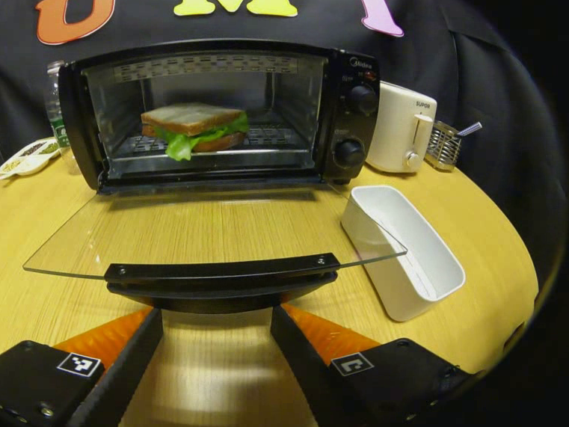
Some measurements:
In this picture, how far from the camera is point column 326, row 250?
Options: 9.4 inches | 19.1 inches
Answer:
9.4 inches
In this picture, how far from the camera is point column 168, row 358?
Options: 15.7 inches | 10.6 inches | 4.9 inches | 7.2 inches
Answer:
4.9 inches
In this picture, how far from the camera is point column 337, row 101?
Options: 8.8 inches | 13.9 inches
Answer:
8.8 inches
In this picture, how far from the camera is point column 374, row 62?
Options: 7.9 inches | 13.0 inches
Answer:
7.9 inches
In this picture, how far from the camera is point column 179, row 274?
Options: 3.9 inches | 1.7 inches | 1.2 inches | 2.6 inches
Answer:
3.9 inches
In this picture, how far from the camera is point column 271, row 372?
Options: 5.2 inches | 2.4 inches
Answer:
5.2 inches
